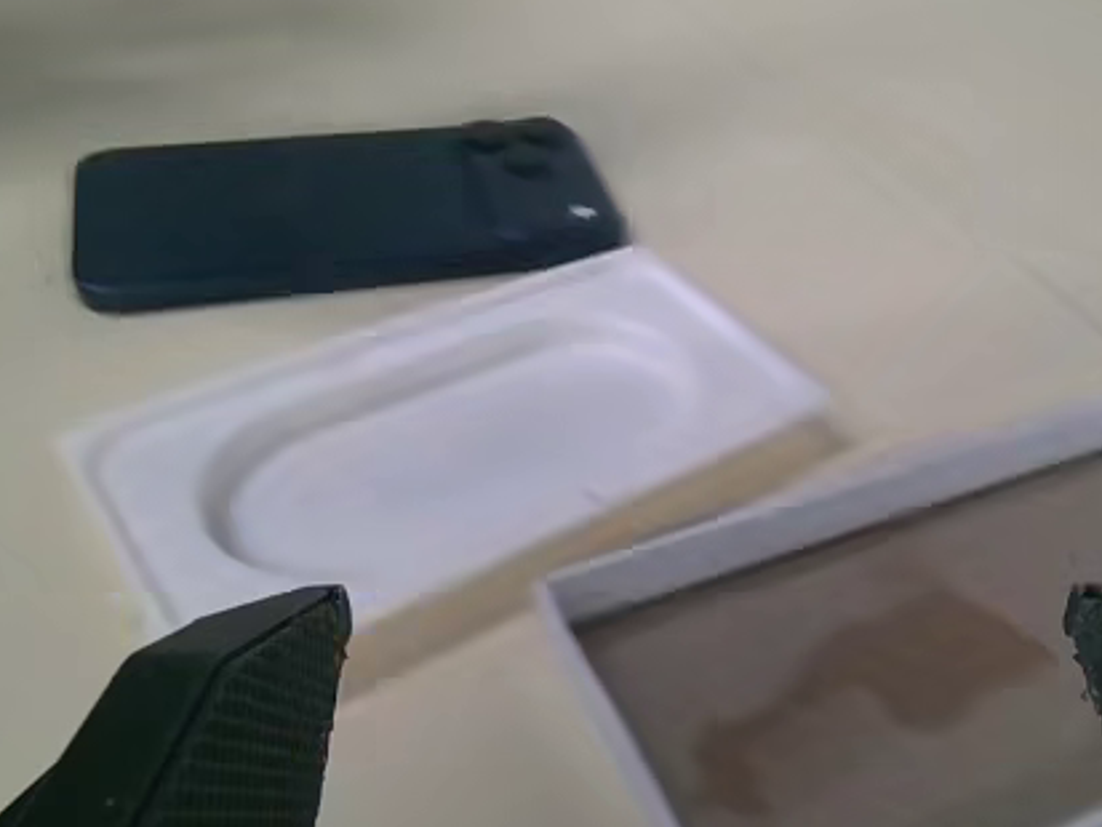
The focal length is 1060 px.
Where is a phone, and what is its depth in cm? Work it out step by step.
Location: (190, 244)
Edge pixels: (72, 235), (604, 187)
Span in pixels = √((604 - 72)² + (235 - 187)²) = 534 px
True span ≈ 16.3 cm
Depth = focal length · true span / span in pixels = 1060 · 16.3 / 534 = 32.4 cm
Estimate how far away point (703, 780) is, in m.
0.211
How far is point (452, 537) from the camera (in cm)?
24.7
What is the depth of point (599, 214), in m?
0.333
